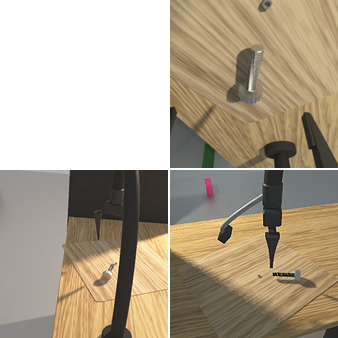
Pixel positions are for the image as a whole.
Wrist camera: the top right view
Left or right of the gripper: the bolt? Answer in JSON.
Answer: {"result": "right"}
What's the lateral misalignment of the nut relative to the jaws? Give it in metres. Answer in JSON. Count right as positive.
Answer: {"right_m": 0.028}
